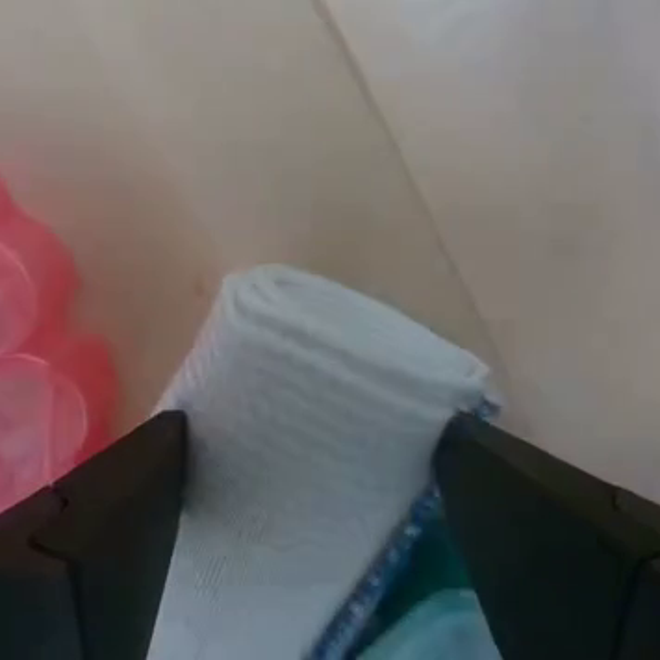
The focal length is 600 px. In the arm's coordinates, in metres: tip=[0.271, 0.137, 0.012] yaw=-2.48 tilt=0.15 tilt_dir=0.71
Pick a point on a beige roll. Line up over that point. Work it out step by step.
Beige roll: pixel (306, 429)
Where the gripper would land: (311, 432)
Gap right in the image ~ -0.001 m
Gap up in the image ~ 0.004 m
Image right, in the arm's axes = (cos(yaw), sin(yaw)) = (cos(-2.48), sin(-2.48)) = (-0.789, -0.614)
Image up, in the arm's axes = (-sin(yaw), cos(yaw)) = (0.614, -0.789)
Move = gap right * image right + gap up * image up = -0.001 * (-0.789, -0.614) + 0.004 * (0.614, -0.789) = (0.003, -0.003) m
Target = tip + move = (0.271, 0.137) + (0.003, -0.003) = (0.274, 0.134) m
Distance to move = sqrt(0.003**2 + (-0.003)**2) = 0.004 m
Lined up before moving (within 0.02 m)? 0.004 < 0.02, so yes
